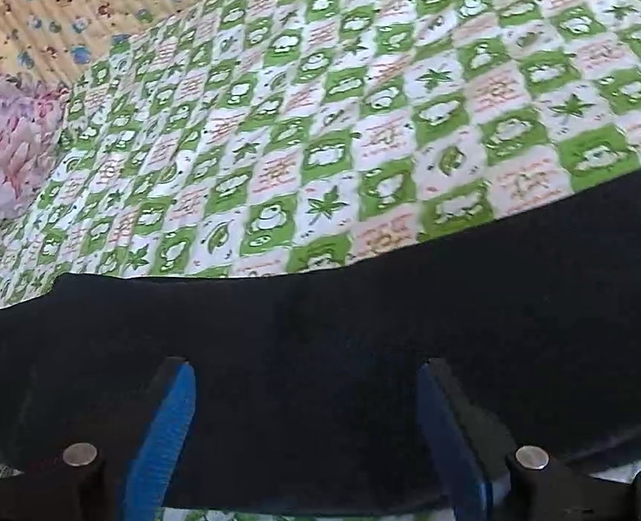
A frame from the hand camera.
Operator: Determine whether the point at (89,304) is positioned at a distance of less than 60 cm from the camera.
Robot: yes
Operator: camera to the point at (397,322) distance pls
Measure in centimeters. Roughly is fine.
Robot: 19 cm
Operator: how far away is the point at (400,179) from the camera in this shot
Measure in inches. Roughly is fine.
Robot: 11 in
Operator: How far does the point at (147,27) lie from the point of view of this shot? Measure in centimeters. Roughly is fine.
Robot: 60 cm
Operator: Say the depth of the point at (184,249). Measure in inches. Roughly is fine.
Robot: 13 in
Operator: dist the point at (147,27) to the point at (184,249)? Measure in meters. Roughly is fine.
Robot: 0.47 m
